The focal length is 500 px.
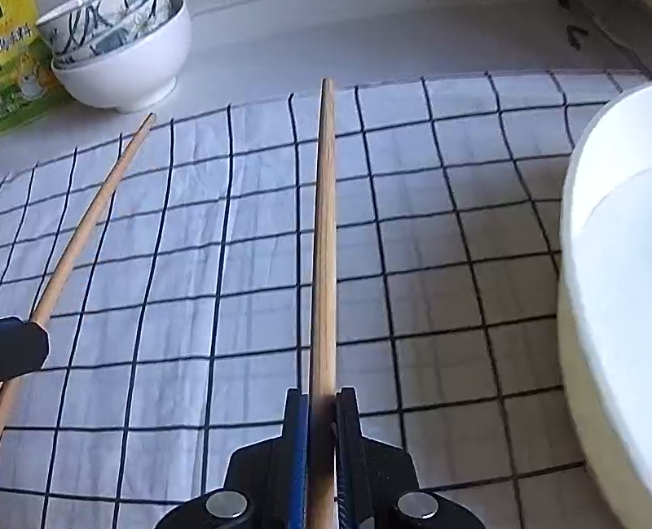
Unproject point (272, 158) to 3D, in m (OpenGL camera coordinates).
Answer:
(-0.037, 0.074, -0.343)

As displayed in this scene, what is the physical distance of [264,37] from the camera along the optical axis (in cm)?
48.0

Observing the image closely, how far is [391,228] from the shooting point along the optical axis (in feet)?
0.954

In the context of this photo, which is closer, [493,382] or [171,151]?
[493,382]

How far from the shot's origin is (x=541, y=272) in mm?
254

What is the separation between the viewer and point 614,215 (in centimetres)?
23.7

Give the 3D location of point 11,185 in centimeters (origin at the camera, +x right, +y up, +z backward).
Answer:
(-28.4, 7.6, -38.6)

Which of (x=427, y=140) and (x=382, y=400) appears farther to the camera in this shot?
(x=427, y=140)

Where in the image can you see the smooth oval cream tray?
(584,259)

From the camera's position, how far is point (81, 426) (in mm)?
243

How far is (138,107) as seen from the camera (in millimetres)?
432

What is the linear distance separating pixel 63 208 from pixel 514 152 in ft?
1.110

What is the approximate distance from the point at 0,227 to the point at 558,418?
433 mm

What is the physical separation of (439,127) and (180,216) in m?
0.186

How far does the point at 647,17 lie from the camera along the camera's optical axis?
1.203 feet

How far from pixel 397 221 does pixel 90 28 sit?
28.5cm

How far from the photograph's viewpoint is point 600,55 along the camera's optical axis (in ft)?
1.229

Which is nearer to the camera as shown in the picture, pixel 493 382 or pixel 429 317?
pixel 493 382
